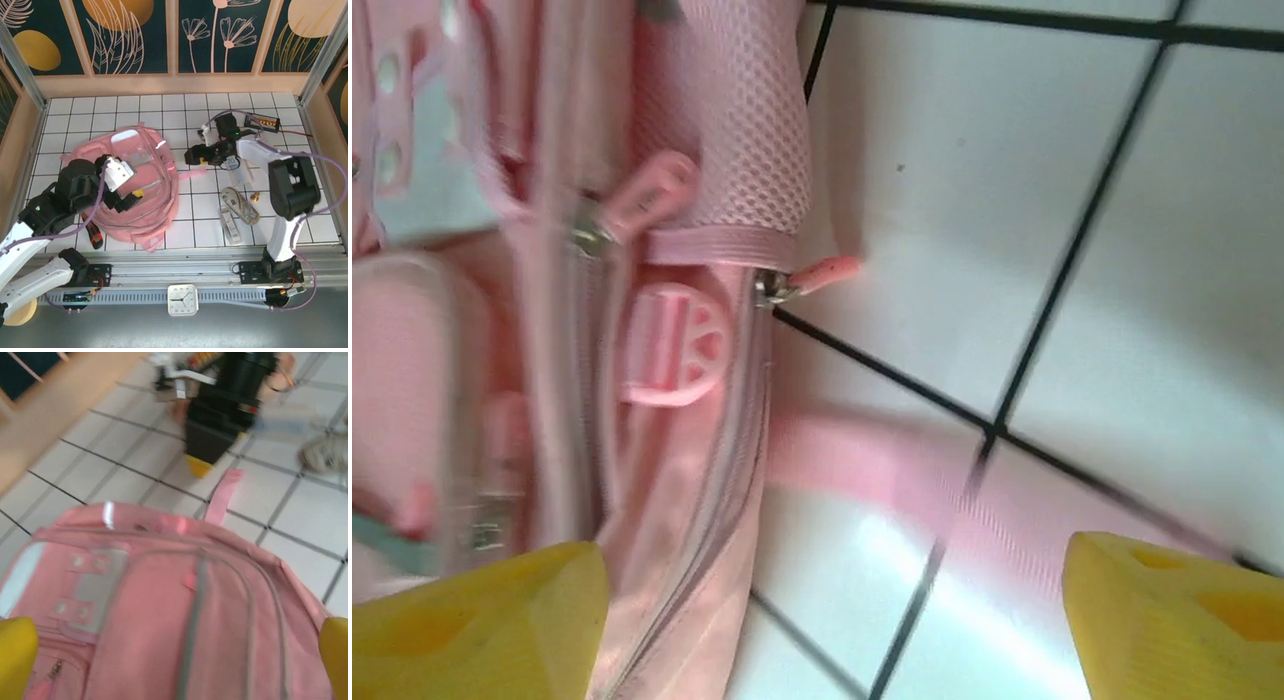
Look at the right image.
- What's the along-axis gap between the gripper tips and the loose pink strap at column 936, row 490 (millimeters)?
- Something like 63 mm.
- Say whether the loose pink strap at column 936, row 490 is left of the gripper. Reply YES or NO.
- NO
